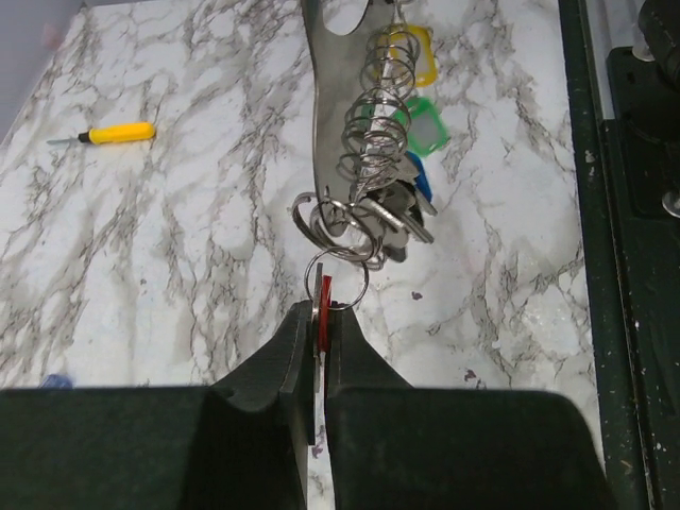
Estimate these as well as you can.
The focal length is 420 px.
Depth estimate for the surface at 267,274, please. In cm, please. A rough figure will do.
About 40 centimetres
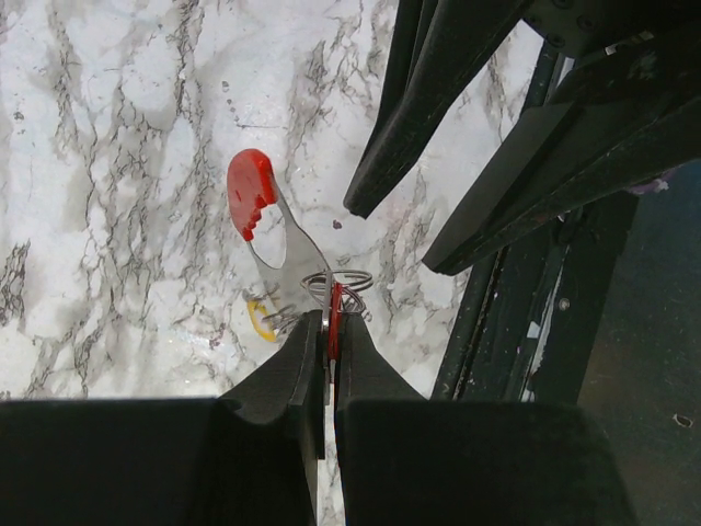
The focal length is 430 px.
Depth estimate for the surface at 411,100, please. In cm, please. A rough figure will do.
About 10 centimetres
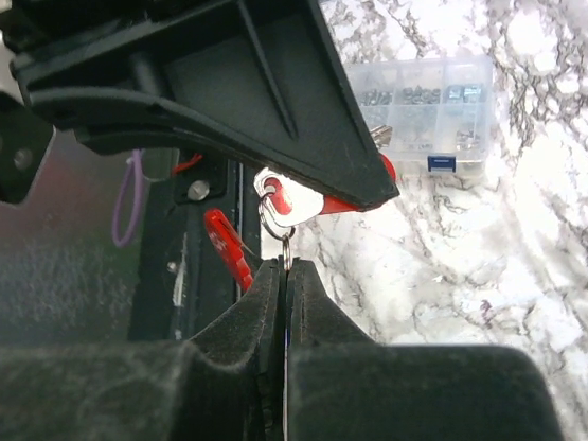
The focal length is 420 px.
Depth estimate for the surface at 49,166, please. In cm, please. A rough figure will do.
About 66 centimetres
